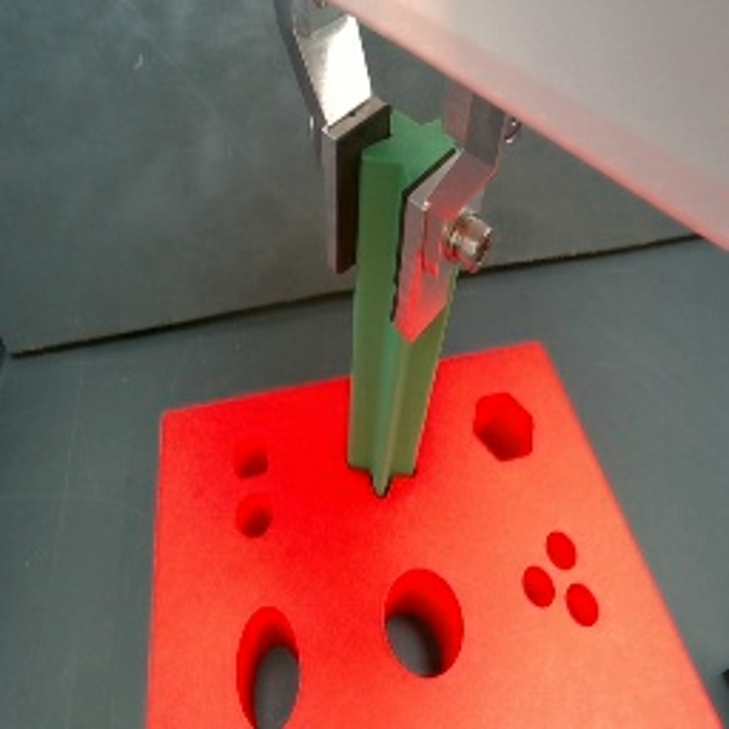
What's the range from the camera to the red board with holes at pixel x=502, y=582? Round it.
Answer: Approximately 21 centimeters
